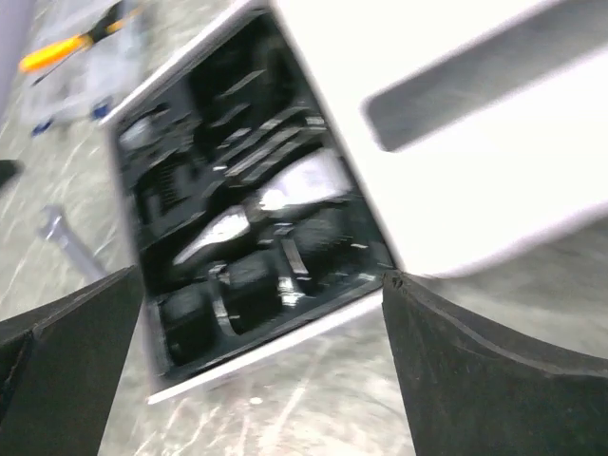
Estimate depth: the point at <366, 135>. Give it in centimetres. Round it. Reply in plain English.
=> The point at <366, 135> lies at roughly 26 centimetres from the camera.
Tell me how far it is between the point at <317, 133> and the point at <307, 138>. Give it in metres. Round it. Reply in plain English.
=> Straight-line distance, the point at <317, 133> to the point at <307, 138>: 0.01 metres.
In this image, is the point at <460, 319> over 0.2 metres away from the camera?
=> No.
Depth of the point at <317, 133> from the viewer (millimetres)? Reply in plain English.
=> In camera coordinates, the point at <317, 133> has a depth of 289 millimetres.
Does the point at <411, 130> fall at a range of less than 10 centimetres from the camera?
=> No.
